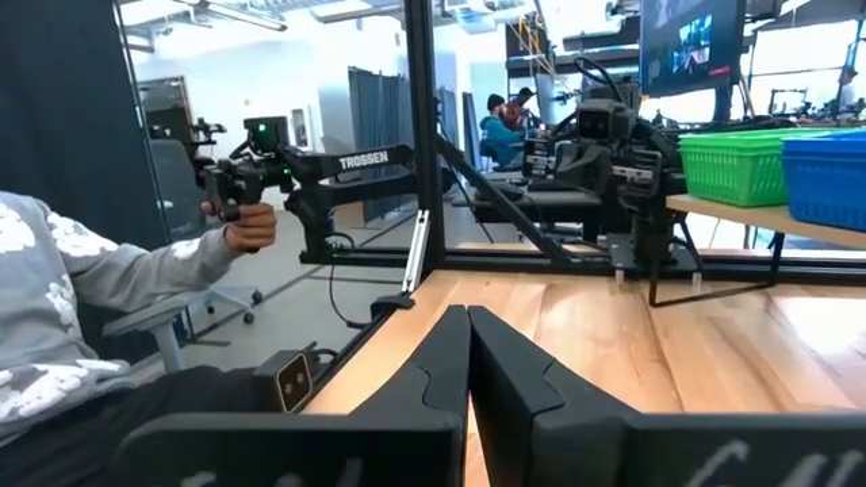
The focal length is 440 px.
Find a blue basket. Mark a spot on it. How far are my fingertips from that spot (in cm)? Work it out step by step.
Where the fingertips would meet: pixel (472, 321), depth ≈ 10.9 cm
Blue basket: pixel (822, 160), depth ≈ 35.3 cm
Forward = object depth - fingertip depth = 35.3 - 10.9 = 24.4 cm
Right of the fingertips ≈ 30.8 cm
Down from the fingertips ≈ -8.9 cm
Distance = sqrt(forward^2 + right^2 + down^2) = sqrt(24.4^2 + 30.8^2 + (-8.9)^2) = 40.3 cm
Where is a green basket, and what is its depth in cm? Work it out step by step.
Location: (732, 160)
Edge pixels: (752, 132), (757, 206)
Size in pixels = sqrt((757 - 752)^2 + (206 - 132)^2) = 74 px
True size ≈ 7.4 cm
Distance = focal length * true size / size in pixels = 440 * 7.4 / 74 = 44.0 cm
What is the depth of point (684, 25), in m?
1.050
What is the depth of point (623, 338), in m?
0.499
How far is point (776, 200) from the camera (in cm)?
43.6
